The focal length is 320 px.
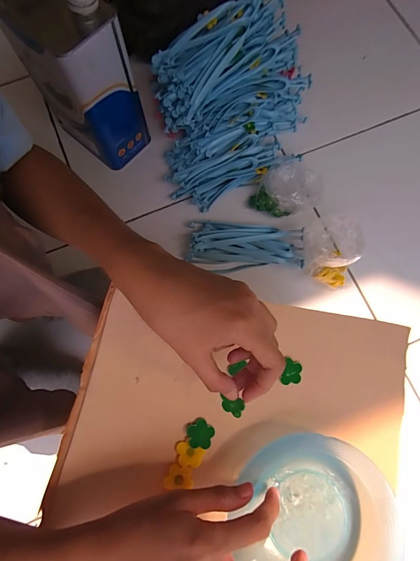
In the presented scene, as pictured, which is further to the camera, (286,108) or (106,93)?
(286,108)

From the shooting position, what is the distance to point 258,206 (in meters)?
0.575

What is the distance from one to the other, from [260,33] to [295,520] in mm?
615

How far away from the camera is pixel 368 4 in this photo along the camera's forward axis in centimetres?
72.2

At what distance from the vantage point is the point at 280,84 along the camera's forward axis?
1.718 ft

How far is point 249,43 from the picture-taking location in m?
0.494

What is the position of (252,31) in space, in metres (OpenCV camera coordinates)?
(0.064, -0.376, 0.484)

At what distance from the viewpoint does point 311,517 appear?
26.1cm

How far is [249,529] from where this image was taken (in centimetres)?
21.6

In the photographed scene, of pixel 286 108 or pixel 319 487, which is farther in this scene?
pixel 286 108

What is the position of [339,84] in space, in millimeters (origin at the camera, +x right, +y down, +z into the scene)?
(353, -533, 870)

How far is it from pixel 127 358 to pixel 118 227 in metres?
0.121

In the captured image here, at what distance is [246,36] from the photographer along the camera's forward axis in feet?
1.582

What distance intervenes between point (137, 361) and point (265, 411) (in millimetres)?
124

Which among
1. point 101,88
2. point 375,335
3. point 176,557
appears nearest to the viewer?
point 176,557

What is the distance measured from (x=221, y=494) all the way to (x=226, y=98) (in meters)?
0.552

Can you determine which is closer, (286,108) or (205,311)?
(205,311)

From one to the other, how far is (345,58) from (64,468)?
1.028 m

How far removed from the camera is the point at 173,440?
27.8 cm

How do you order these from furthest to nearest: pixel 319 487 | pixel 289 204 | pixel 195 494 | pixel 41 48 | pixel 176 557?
1. pixel 289 204
2. pixel 41 48
3. pixel 319 487
4. pixel 195 494
5. pixel 176 557

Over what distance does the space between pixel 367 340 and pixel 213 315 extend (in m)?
0.170

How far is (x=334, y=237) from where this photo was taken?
554 mm

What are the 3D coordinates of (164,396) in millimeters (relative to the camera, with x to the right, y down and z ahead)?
(-41, 104, 288)
